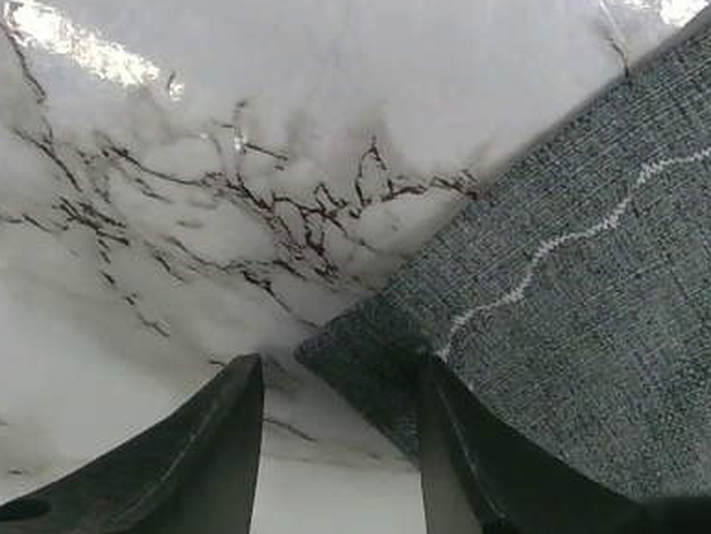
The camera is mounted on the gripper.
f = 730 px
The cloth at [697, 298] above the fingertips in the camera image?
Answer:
yes
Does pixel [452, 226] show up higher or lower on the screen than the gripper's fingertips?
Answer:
higher
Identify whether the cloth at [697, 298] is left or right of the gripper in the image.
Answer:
right
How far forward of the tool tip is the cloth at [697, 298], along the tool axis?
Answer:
0.8 cm
